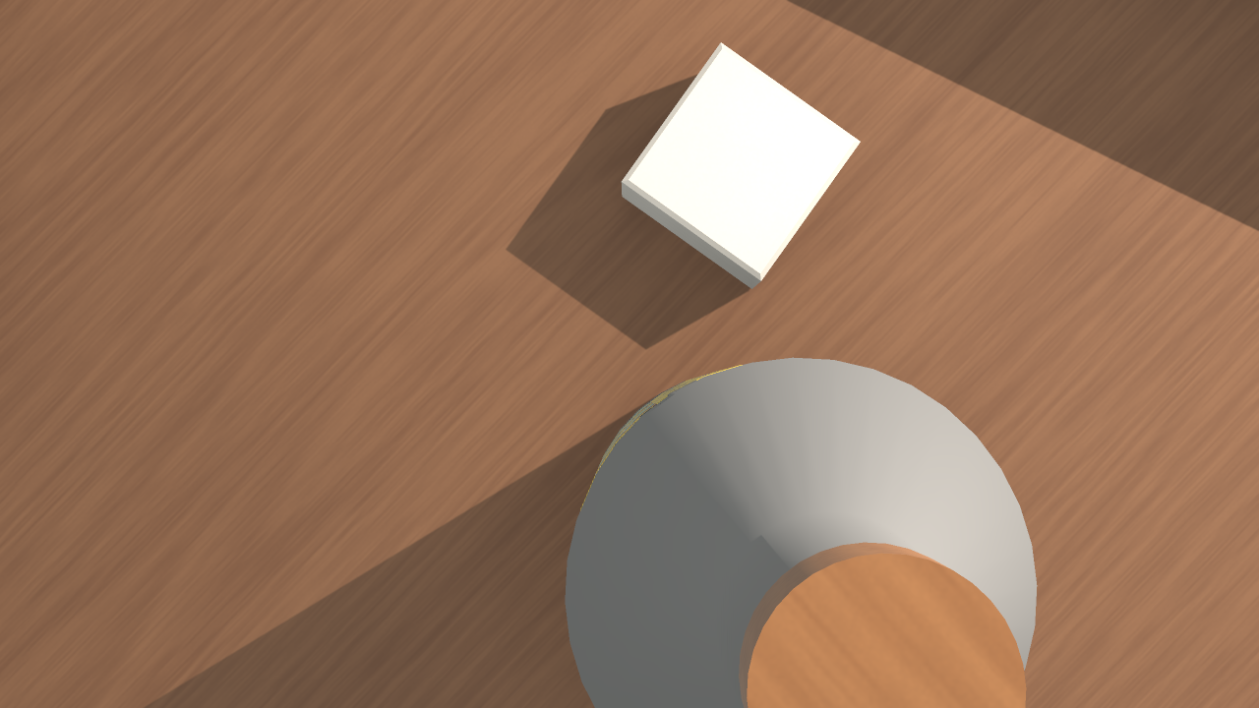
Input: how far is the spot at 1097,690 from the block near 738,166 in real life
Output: The distance is about 0.160 m.
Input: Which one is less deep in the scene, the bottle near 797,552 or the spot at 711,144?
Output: That's the bottle near 797,552.
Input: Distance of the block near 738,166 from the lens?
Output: Depth: 0.493 m.
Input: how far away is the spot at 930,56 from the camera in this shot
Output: Maybe 0.533 m.
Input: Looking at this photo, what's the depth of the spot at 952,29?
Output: 0.533 m from the camera.
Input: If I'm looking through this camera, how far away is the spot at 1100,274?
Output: Somewhere near 0.532 m.
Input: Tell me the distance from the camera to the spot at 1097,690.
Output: Roughly 0.530 m from the viewpoint.
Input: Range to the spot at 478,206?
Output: The spot at 478,206 sits about 0.533 m away.
